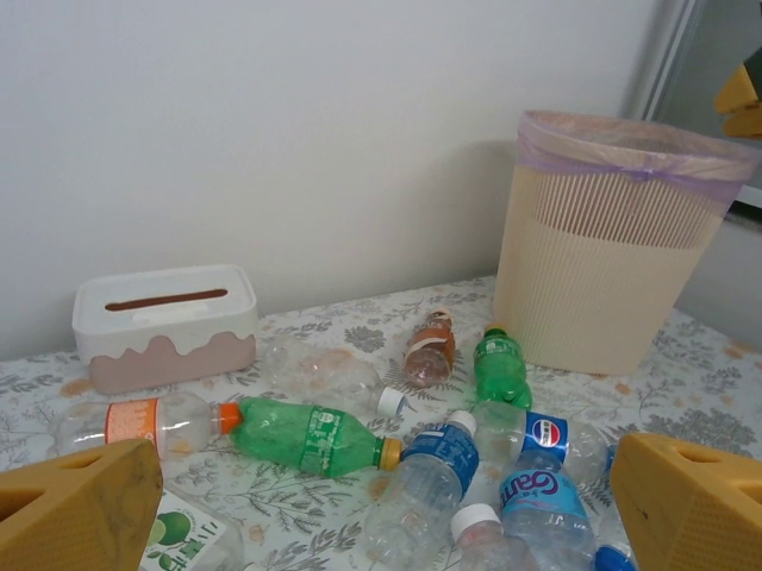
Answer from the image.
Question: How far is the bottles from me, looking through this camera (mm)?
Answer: 427

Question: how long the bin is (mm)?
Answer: 370

